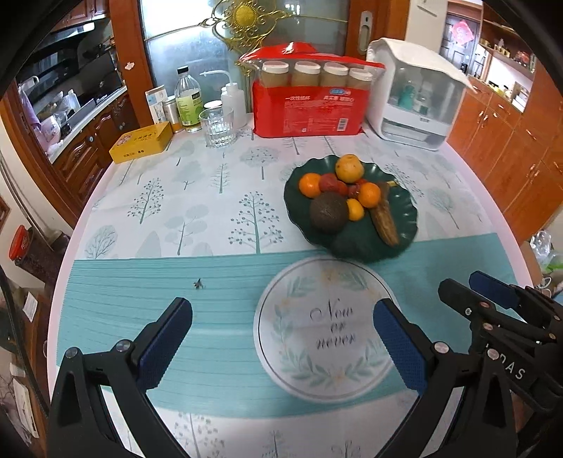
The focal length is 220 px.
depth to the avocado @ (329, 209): 30 centimetres.
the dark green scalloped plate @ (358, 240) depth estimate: 33 centimetres.
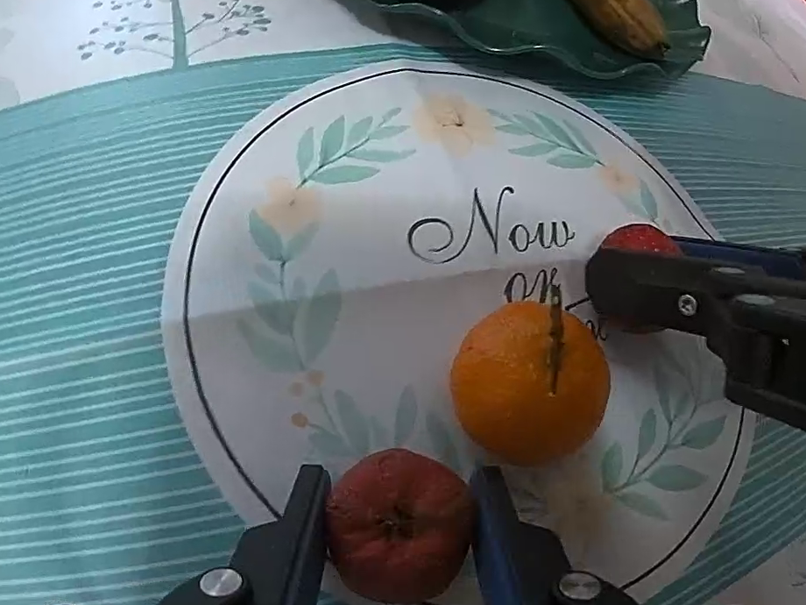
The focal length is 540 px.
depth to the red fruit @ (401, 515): 10 centimetres.
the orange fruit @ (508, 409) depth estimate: 12 centimetres.
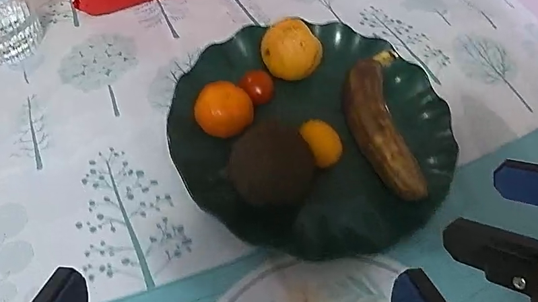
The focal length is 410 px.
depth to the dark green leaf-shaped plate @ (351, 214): 30 centimetres.
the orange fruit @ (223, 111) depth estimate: 32 centimetres.
